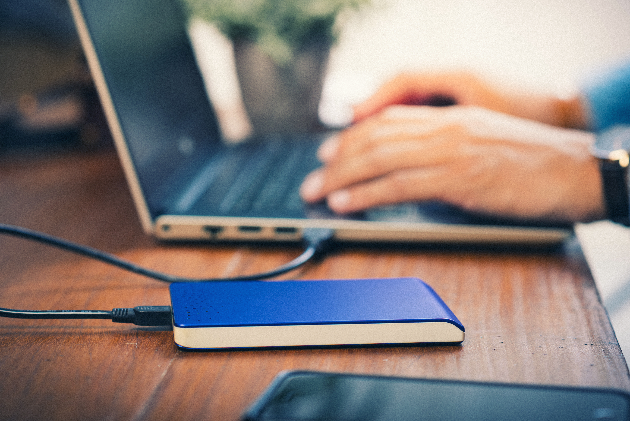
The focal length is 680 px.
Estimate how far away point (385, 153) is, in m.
0.403
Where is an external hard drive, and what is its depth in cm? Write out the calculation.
Position in the image: (311, 313)
Edges: (172, 313), (452, 313)
Size in pixels = 452 - 172 = 280 px
True size ≈ 12.0 cm
Depth = focal length * true size / size in pixels = 680 * 12.0 / 280 = 29.1 cm
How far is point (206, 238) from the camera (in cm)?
38.5
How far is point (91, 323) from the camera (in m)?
0.315
